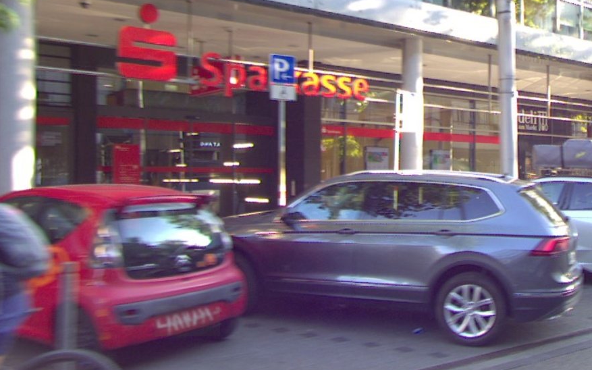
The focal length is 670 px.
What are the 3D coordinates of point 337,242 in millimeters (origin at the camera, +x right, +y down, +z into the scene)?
(450, 585, 7066)

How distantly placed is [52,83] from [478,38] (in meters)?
8.97

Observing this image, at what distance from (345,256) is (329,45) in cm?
704

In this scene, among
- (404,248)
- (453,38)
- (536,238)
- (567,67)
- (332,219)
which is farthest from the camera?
(567,67)

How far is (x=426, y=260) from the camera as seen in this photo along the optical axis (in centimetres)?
665

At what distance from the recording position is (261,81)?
10.8 metres

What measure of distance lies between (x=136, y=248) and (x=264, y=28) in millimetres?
6829

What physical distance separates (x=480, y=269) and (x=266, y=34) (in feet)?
23.8

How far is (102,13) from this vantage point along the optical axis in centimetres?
1130

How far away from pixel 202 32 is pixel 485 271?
25.2 feet

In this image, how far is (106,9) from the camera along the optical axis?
35.9 feet

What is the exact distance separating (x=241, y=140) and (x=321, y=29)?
18.7 ft

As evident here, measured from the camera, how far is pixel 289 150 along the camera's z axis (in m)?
15.2

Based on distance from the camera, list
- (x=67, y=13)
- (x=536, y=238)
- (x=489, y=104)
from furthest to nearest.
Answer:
(x=489, y=104) > (x=67, y=13) > (x=536, y=238)

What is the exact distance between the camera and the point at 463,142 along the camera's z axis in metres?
20.0

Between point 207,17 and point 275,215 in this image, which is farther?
point 207,17

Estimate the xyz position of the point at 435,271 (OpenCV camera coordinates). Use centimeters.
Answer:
(139, 84, 657)

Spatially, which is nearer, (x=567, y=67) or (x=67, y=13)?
(x=67, y=13)

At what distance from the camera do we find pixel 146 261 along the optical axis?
580 centimetres

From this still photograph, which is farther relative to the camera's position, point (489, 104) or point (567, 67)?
point (489, 104)

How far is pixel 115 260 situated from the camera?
5.65 meters

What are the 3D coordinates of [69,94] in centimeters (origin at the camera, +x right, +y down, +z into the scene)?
(-420, -165, 1360)

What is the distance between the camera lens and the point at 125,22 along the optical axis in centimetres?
1180
